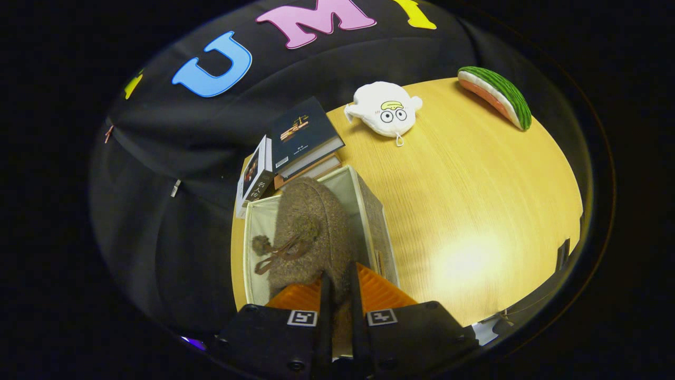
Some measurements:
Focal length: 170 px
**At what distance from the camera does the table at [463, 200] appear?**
28.5cm

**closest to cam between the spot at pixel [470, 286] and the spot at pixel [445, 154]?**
The spot at pixel [470, 286]

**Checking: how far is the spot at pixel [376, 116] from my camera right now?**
36.3cm

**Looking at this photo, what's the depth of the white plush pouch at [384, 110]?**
34.6cm

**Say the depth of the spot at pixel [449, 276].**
24.2cm

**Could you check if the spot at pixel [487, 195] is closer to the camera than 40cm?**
Yes

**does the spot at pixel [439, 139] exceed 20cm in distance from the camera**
Yes

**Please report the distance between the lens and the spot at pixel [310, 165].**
37.2cm

